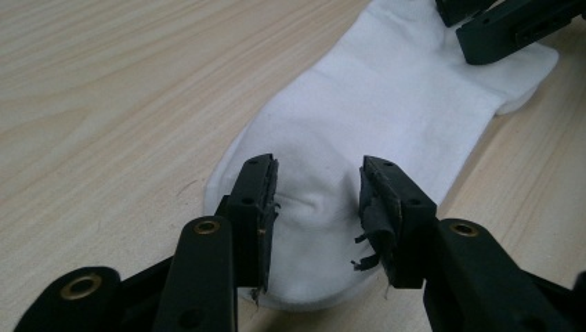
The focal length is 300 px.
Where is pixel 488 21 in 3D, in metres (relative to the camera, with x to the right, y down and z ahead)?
(0.087, -0.065, 0.133)

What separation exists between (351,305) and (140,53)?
0.15 m

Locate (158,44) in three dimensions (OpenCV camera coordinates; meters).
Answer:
(-0.069, -0.062, 0.152)

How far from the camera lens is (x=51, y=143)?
0.391ft

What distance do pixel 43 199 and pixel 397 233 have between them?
4.75 inches

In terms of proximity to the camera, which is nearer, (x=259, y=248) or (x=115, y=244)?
(x=259, y=248)

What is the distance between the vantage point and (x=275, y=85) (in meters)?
0.14

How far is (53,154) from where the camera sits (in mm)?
117

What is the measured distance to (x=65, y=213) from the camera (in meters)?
0.11

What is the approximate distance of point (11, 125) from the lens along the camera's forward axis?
0.399 ft

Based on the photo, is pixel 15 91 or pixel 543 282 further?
pixel 15 91

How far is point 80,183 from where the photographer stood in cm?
11.2

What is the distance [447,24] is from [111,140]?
0.578 ft

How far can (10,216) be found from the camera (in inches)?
4.08

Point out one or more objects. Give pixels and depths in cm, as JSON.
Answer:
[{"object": "cloth", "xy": [386, 118], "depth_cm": 12.3}]

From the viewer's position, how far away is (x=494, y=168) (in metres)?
0.13

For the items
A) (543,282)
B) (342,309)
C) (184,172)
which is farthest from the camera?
(184,172)

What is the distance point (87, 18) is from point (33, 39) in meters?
0.03
